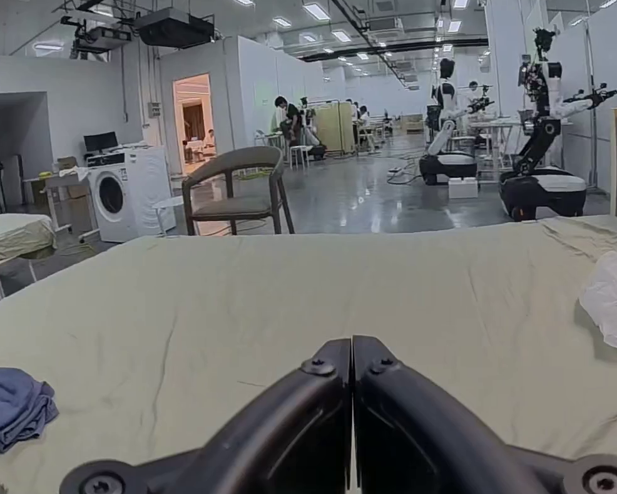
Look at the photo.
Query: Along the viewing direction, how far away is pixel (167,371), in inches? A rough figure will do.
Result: 24 inches
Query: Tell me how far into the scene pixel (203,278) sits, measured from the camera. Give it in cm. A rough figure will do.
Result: 102 centimetres
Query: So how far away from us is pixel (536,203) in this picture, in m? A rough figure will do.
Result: 2.28 metres
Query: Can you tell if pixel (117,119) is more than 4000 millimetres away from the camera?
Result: Yes
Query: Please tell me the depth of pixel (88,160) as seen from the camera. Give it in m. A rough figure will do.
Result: 3.03 metres
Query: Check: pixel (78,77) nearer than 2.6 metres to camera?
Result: No
